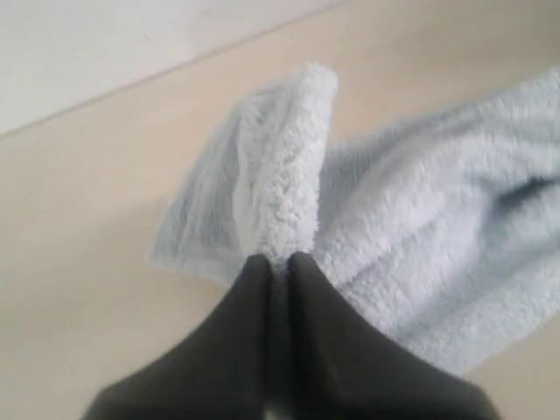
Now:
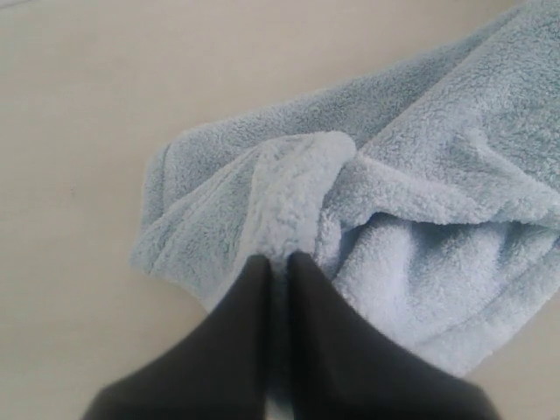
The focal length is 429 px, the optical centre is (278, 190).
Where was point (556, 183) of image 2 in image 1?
hidden
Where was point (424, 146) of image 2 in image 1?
hidden
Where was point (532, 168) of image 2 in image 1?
hidden
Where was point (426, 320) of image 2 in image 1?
out of view
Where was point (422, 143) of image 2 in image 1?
hidden
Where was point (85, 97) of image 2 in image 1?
[36, 243]
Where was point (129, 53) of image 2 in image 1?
[71, 193]
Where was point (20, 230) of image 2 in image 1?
out of view
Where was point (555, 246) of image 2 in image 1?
out of view
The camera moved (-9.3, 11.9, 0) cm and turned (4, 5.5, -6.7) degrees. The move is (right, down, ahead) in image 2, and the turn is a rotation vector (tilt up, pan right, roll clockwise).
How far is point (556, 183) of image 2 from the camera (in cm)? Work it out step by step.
In image 1: hidden, so can't triangulate
Depth by eye ≈ 20.8 cm
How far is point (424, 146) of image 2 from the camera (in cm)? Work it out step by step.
In image 1: hidden, so can't triangulate
Depth by eye ≈ 21.6 cm
